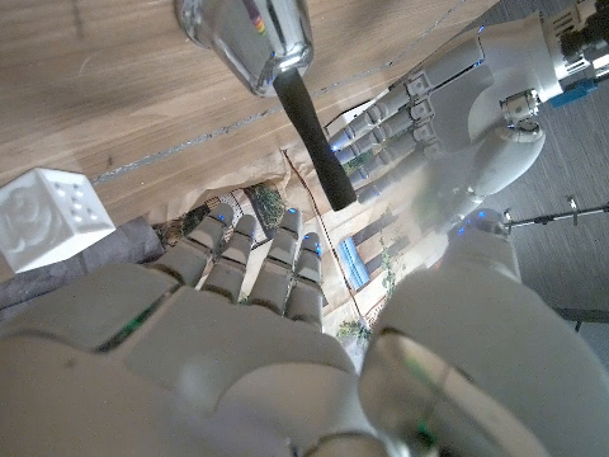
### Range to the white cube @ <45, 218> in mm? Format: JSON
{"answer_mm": 189}

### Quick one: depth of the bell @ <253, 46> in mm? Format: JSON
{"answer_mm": 133}

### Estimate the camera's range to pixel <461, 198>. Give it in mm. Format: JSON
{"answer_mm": 299}

